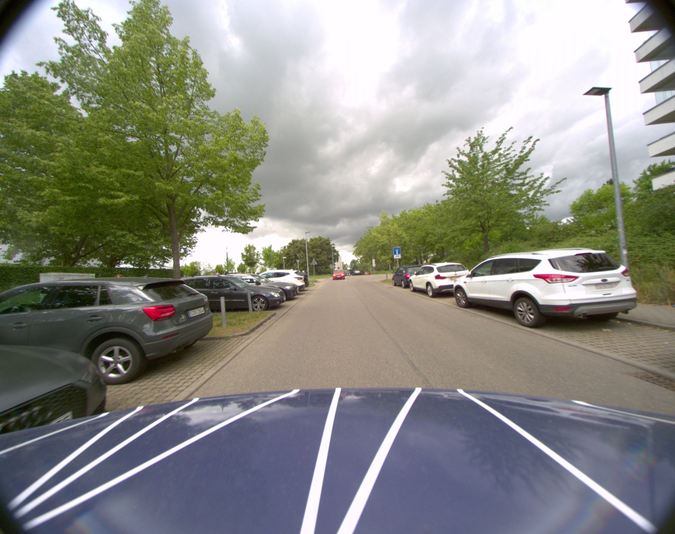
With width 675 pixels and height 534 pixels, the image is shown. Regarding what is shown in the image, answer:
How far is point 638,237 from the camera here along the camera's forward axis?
786cm

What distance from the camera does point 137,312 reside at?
3.47 m

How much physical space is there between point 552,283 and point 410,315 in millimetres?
3911

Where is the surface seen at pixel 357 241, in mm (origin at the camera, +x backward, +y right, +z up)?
(-70546, 5588, 8293)

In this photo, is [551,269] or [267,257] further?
[267,257]

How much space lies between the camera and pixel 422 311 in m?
8.63

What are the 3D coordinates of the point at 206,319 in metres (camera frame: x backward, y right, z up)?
(-4.77, -2.67, -0.99)

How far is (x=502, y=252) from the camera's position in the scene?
43.4ft

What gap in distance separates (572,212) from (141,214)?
64368mm

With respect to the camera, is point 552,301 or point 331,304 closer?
point 552,301

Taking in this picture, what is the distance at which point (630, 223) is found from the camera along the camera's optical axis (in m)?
8.17

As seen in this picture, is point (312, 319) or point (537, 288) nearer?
point (537, 288)

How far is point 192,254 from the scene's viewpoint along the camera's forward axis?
2996 cm

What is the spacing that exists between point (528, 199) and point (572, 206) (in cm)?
4885

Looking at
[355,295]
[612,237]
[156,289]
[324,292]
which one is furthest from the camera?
[324,292]

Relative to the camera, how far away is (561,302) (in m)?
4.61

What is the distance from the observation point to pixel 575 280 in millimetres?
4552

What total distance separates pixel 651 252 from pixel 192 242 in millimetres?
37182

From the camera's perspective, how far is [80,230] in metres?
5.55

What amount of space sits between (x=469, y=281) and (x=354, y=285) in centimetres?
1526

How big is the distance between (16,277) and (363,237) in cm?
6409

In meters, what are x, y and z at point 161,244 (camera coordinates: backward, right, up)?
(-17.08, -12.81, 1.78)

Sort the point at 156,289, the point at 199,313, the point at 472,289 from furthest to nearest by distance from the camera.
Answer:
1. the point at 472,289
2. the point at 199,313
3. the point at 156,289
